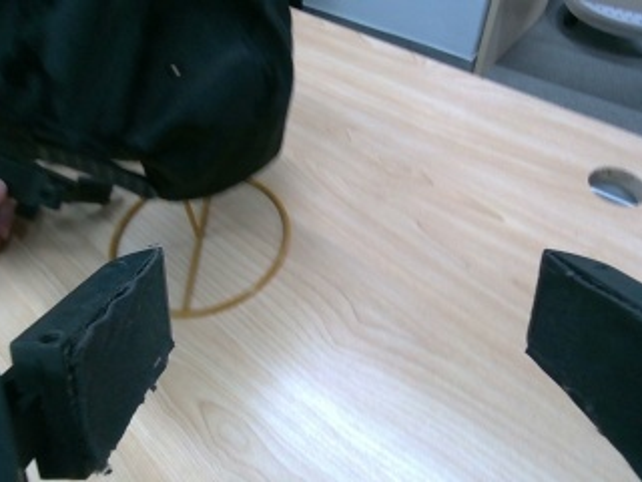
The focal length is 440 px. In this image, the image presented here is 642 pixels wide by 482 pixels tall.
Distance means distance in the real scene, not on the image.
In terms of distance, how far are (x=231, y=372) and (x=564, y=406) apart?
0.23 metres

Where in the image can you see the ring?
[201,258]

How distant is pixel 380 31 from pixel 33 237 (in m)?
1.60

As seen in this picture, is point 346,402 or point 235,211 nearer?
point 346,402

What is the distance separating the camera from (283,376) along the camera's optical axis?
305 millimetres

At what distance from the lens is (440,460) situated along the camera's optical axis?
10.64 inches

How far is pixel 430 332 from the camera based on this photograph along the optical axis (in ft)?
1.06

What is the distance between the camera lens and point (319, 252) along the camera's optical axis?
0.37 meters

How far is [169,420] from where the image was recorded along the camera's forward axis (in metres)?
0.29

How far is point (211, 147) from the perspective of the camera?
0.720 feet

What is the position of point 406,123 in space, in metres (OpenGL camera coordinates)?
(0.093, 0.128, -0.477)

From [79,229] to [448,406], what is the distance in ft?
1.13

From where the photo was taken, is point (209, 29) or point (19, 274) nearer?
point (209, 29)

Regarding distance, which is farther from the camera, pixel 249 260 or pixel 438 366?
pixel 249 260

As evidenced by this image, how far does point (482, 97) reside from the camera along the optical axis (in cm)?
50.5

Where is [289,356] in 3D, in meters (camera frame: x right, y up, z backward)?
(-0.023, -0.083, -0.315)

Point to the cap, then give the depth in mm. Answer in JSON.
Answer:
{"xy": [117, 91], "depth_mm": 179}

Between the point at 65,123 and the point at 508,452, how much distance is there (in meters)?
0.30

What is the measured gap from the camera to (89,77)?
0.572 feet
